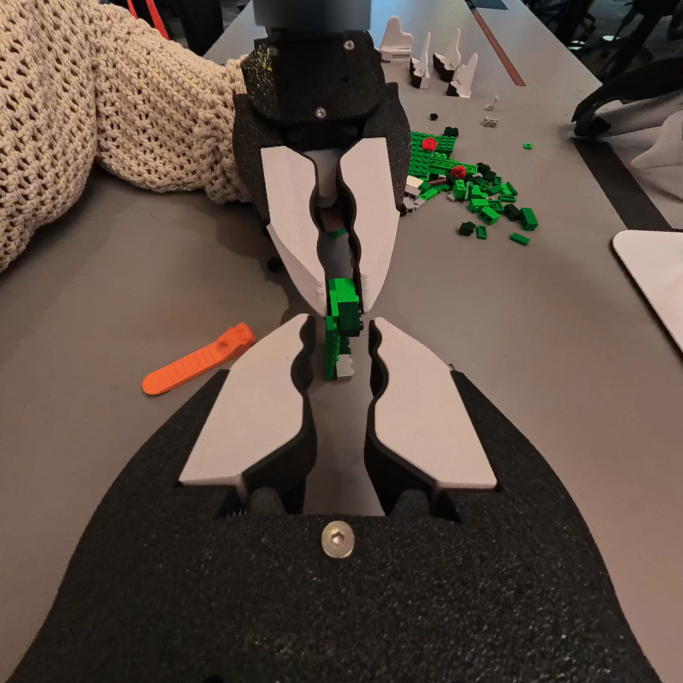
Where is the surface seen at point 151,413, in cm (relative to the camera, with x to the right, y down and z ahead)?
(-11.5, 4.4, 17.4)

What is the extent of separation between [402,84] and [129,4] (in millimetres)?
645

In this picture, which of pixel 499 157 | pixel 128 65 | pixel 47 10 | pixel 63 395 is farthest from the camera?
pixel 499 157

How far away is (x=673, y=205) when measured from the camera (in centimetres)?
30.8

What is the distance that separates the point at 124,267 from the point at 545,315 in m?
0.339

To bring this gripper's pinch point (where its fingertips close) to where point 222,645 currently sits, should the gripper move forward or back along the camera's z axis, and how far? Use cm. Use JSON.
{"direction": "back", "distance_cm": 10.5}

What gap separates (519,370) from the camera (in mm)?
201

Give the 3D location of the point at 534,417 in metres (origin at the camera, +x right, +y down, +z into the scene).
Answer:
(0.124, 0.049, 0.184)

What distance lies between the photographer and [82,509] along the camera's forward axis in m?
0.148

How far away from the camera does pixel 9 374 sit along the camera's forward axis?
182 mm

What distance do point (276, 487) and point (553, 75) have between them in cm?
86.2

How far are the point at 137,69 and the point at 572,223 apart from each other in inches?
16.75

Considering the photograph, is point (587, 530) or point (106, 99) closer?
point (587, 530)

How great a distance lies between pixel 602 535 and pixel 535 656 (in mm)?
172

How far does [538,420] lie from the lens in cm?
18.3

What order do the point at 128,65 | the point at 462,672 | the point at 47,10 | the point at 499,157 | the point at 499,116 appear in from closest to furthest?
the point at 462,672 → the point at 47,10 → the point at 128,65 → the point at 499,157 → the point at 499,116

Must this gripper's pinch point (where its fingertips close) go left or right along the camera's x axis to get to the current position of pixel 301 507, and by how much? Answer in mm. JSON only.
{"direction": "left", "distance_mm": 21}

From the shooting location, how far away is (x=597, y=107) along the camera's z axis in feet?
1.109

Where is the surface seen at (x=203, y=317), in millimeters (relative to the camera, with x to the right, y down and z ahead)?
(-101, -17, 211)

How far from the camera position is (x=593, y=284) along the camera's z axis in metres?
0.245

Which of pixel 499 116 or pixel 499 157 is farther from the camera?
pixel 499 116

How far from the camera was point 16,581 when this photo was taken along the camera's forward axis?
5.23 inches

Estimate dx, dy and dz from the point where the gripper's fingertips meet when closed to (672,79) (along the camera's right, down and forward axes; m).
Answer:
(0.340, -0.260, 0.151)

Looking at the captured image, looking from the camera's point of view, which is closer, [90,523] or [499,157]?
[90,523]

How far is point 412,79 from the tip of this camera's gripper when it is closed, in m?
0.582

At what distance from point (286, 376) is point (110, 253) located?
0.244 m

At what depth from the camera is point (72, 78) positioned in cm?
22.5
